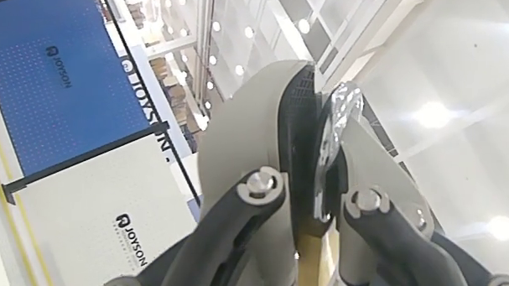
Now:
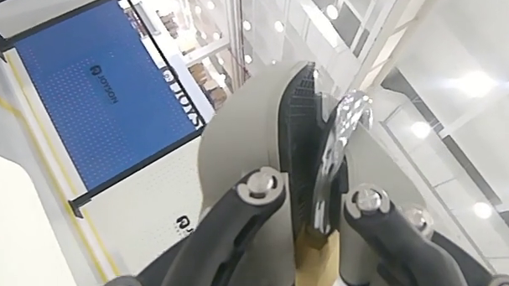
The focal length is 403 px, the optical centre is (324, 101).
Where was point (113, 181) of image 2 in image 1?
[55, 169]
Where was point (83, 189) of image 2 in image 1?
[19, 173]
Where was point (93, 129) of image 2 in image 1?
[40, 112]
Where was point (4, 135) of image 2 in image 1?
out of view
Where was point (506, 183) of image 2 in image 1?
[451, 215]
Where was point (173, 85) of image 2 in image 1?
[132, 76]
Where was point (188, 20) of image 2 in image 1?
[156, 12]
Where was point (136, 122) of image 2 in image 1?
[88, 111]
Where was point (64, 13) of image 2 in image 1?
out of view
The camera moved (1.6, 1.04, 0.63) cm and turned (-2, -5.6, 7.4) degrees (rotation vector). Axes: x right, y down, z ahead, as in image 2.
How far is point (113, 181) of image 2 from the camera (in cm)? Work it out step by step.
Match in image 1: (55, 169)
Lens distortion: too large to triangulate
Depth by eye ≈ 298.8 cm
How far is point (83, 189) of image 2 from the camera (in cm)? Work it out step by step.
Match in image 1: (19, 173)
Lens distortion: too large to triangulate
Depth by eye ≈ 294.0 cm
